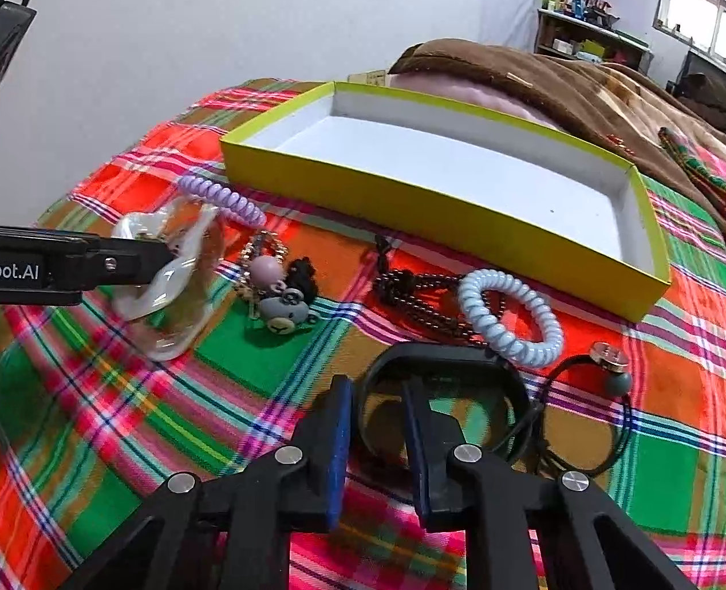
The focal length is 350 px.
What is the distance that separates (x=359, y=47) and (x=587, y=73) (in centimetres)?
78.5

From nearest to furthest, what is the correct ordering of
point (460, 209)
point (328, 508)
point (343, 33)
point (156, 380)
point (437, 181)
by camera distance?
point (328, 508), point (156, 380), point (460, 209), point (437, 181), point (343, 33)

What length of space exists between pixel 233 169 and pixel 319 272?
10.6cm

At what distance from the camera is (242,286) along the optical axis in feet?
0.546

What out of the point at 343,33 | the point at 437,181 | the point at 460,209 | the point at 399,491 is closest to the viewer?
the point at 399,491

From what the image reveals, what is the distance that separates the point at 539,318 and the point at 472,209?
5.9 cm

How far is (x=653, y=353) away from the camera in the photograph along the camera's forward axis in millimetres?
134

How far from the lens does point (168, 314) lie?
14.2 centimetres

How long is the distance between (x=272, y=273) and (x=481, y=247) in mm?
101

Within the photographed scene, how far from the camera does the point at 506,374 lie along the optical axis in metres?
0.122

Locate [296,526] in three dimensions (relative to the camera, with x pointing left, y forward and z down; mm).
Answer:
(15, 64, 50)

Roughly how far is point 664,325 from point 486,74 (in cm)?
42.5

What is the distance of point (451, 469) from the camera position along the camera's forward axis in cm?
7.2

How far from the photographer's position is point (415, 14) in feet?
3.403

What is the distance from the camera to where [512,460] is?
4.20 inches

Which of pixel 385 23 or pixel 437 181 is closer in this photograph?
pixel 437 181

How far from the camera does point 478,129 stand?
260mm

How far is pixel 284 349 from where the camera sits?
0.143 m

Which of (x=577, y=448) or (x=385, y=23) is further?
(x=385, y=23)

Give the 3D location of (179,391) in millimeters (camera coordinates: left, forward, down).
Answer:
(77, 130, 40)

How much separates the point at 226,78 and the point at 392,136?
825mm

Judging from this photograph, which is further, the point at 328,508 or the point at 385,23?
the point at 385,23

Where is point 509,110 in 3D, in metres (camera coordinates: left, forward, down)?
(-0.197, 0.401, -0.251)
